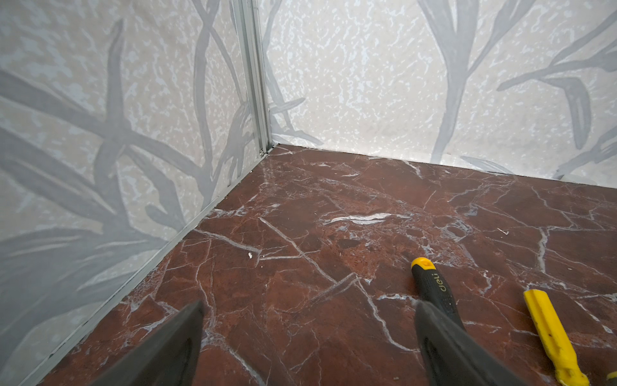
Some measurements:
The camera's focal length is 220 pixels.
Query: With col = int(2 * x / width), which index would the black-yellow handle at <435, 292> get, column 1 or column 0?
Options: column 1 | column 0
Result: column 1
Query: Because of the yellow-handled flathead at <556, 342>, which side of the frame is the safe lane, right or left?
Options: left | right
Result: left
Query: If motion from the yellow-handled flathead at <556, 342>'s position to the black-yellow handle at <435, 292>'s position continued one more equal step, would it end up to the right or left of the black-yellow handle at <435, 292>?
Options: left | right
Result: left
